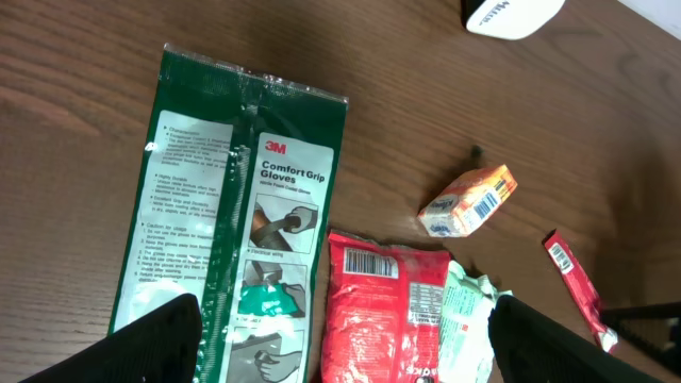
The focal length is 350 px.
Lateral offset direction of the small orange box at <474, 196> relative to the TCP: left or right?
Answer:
right
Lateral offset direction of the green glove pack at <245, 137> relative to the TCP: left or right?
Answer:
left
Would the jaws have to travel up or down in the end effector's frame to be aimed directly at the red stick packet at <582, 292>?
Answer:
down
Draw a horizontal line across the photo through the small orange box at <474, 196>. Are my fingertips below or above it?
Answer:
below
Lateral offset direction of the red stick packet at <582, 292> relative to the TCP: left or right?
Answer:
right
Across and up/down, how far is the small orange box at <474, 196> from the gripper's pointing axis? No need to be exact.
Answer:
right by 4 in, down by 2 in
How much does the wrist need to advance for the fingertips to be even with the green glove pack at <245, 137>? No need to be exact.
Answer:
roughly 7 in
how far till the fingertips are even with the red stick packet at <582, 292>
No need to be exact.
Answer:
roughly 9 in
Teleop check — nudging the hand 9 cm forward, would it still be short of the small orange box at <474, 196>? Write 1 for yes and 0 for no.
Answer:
1
